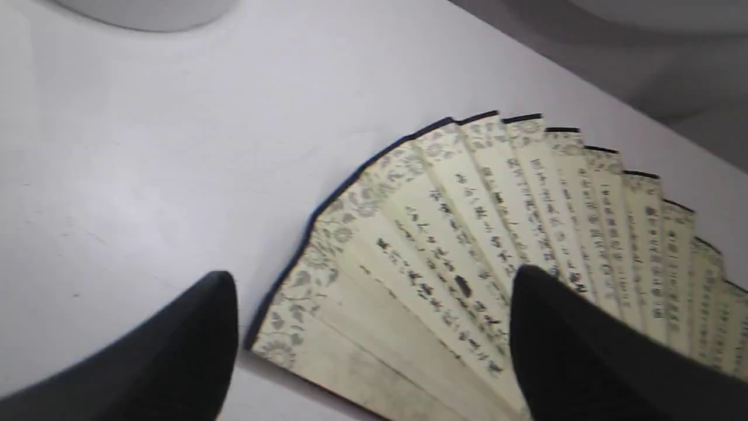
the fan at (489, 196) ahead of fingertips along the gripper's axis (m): 0.25
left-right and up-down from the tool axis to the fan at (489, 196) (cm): right 9, down 7
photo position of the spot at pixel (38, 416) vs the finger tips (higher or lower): lower
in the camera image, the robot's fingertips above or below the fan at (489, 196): below
